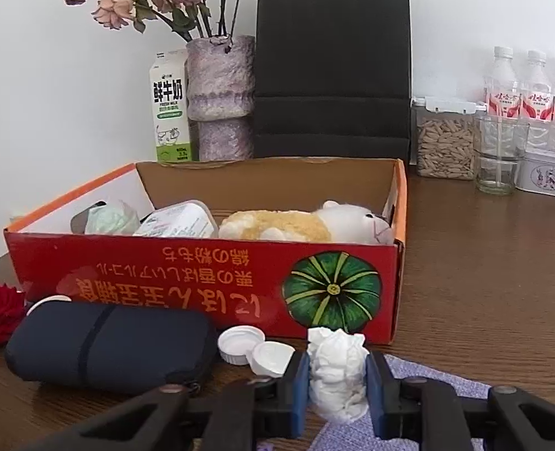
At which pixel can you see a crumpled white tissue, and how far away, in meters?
(338, 376), 0.124 meters

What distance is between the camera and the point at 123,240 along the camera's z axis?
26.4 centimetres

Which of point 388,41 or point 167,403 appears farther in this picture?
point 388,41

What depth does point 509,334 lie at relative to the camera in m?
0.240

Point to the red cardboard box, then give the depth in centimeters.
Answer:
(204, 285), 26.1 centimeters

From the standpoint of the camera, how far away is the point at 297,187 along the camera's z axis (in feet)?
1.513

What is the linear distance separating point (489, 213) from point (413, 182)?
15.3 cm

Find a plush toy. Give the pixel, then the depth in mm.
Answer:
[304,223], 293 mm

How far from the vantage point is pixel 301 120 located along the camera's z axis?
2.152 ft

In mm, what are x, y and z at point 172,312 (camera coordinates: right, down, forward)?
(-68, 54, 254)

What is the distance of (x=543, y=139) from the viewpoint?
576mm

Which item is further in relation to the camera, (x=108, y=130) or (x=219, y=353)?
(x=108, y=130)

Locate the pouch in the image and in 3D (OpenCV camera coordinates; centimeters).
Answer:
[111, 349], at (-9.7, 6.7, 21.4)

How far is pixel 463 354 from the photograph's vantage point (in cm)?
22.9

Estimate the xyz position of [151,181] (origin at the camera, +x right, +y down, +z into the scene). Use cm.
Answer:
(-16.2, -5.8, 50.9)

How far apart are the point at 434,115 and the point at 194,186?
370 mm

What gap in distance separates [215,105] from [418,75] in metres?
0.358

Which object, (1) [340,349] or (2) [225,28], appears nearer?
(1) [340,349]

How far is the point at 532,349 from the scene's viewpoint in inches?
8.74

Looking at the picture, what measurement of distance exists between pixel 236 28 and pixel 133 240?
63.2 cm

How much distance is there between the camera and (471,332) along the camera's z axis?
0.249m
